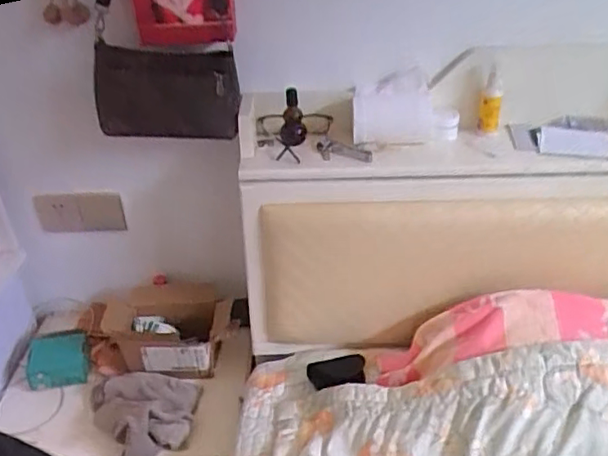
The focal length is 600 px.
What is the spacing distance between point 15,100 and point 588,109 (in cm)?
107.8

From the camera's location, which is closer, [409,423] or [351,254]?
[409,423]

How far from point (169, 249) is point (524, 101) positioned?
2.473 ft

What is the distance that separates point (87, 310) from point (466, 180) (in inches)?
34.04

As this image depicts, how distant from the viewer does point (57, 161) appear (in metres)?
1.137

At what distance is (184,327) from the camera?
1.227 m

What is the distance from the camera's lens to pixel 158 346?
111.2 centimetres

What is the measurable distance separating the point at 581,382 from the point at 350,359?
0.352m

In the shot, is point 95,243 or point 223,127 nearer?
point 223,127

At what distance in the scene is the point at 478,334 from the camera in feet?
2.982

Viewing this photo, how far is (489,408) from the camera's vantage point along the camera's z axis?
0.824 meters

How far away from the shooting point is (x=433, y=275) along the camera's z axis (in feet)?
3.268

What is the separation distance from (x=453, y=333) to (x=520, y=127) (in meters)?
0.440

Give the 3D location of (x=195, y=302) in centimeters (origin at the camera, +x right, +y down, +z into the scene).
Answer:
(-22.3, 15.4, 123.1)

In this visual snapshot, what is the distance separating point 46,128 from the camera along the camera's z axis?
43.08 inches

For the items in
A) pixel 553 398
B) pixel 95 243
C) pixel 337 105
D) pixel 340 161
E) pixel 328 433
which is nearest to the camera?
pixel 553 398

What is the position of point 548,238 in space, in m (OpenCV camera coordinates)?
(0.399, 0.017, 0.974)

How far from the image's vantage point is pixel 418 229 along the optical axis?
961mm

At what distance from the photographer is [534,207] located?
0.974 m

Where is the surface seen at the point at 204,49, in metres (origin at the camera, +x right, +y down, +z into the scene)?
(-0.156, -0.281, 0.939)

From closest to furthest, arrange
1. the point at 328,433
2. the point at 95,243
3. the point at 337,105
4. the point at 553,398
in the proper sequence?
the point at 553,398 → the point at 328,433 → the point at 337,105 → the point at 95,243

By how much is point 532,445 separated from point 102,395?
74.7 centimetres

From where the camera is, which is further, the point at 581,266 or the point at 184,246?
the point at 184,246
